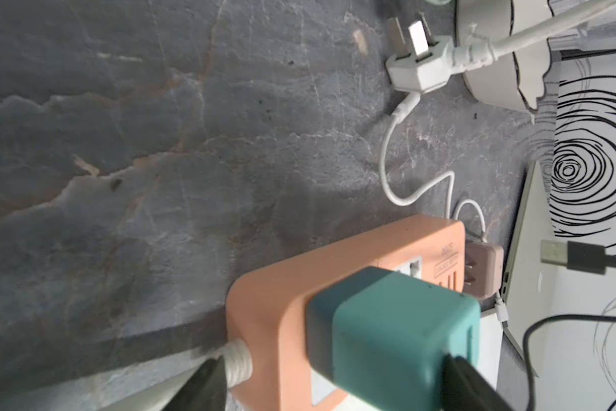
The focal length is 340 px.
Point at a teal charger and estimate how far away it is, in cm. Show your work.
Pixel: (386, 323)
Edges: (317, 293), (442, 362)
Size in the image = √((442 - 317)² + (362 - 293)²) = 143 px
Actual size ≈ 4.3 cm
Depth = focal length · actual size / size in the image = 340 · 4.3 / 143 = 10.2 cm
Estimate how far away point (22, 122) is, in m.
0.083
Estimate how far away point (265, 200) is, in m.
0.139
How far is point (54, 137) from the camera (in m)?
0.087
